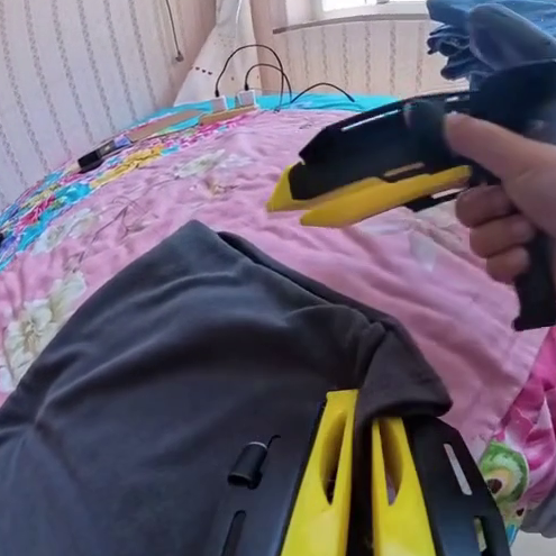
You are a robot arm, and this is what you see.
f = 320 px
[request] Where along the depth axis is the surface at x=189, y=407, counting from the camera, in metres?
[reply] 0.185 metres.
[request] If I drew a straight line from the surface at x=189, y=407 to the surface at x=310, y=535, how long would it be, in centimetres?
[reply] 14.5 centimetres.
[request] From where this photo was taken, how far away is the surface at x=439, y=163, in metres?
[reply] 0.137 metres.
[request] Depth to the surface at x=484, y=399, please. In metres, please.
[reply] 0.155 metres.
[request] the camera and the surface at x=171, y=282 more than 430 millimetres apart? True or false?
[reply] False.
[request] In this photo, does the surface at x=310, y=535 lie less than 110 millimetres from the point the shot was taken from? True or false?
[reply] True.
